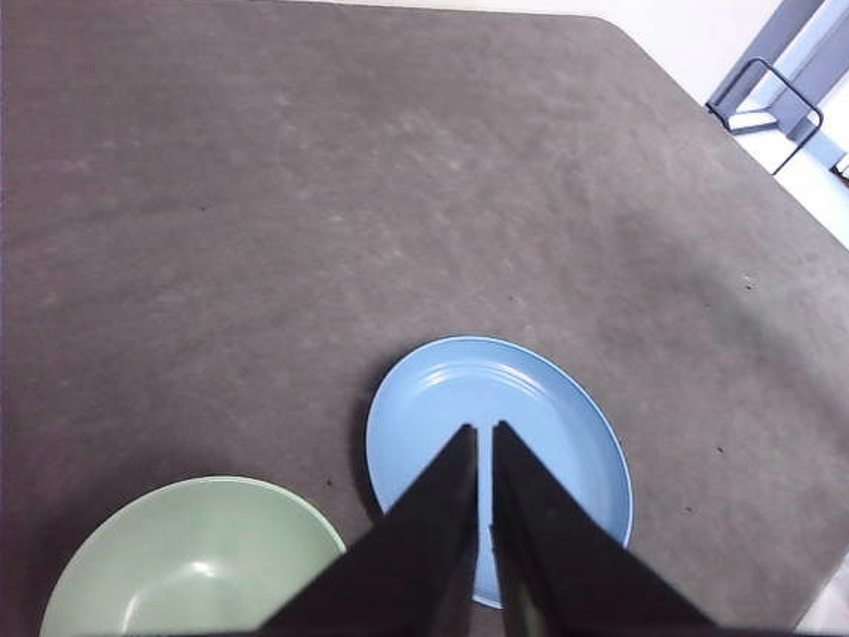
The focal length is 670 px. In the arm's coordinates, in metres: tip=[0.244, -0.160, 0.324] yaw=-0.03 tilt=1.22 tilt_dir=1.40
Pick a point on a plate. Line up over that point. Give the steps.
Plate: pixel (527, 416)
Going straight down, the gripper lands: below the image
Gap right in the image ≈ 0.143 m
Gap up in the image ≈ 0.244 m
Image right, in the arm's axes = (cos(yaw), sin(yaw)) = (cos(-0.03), sin(-0.03)) = (1.000, -0.030)
Image up, in the arm's axes = (-sin(yaw), cos(yaw)) = (0.030, 1.000)
Move = gap right × image right + gap up × image up = 0.143 × (1.000, -0.030) + 0.244 × (0.030, 1.000) = (0.150, 0.240) m
Goal = tip + move = (0.244, -0.160) + (0.150, 0.240) = (0.394, 0.080) m
Length of the move = √(0.150² + 0.240²) = 0.283 m
Lined up already (within 0.02 m)? 0.283 ≥ 0.02, so no
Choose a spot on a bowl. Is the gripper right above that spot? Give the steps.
Bowl: pixel (186, 564)
Going straight down, the gripper lands: below the image
Gap right in the image ≈ -0.061 m
Gap up in the image ≈ 0.097 m
Image right, in the arm's axes = (cos(yaw), sin(yaw)) = (cos(-0.03), sin(-0.03)) = (1.000, -0.030)
Image up, in the arm's axes = (-sin(yaw), cos(yaw)) = (0.030, 1.000)
Move = gap right × image right + gap up × image up = -0.061 × (1.000, -0.030) + 0.097 × (0.030, 1.000) = (-0.058, 0.099) m
Goal = tip + move = (0.244, -0.160) + (-0.058, 0.099) = (0.186, -0.061) m
Length of the move = √((-0.058)² + 0.099²) = 0.115 m
Lined up (within 0.02 m)? 0.115 ≥ 0.02, so no
